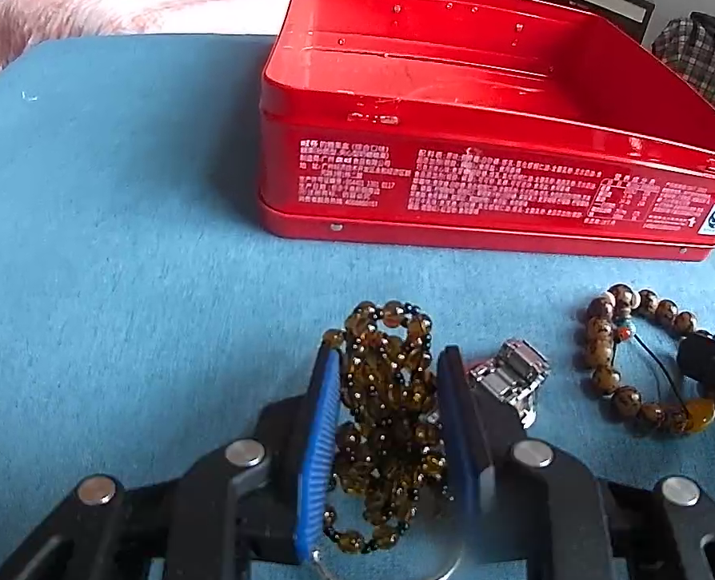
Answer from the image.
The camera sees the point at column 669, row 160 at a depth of 175 millimetres.
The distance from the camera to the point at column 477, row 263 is 205 millimetres.
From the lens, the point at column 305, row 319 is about 176 millimetres away.
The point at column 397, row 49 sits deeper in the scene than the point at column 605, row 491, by 284 millimetres.
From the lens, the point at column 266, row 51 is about 349 millimetres away.
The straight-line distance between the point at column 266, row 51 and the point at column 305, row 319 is 267 millimetres.
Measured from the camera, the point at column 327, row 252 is 201 millimetres away.
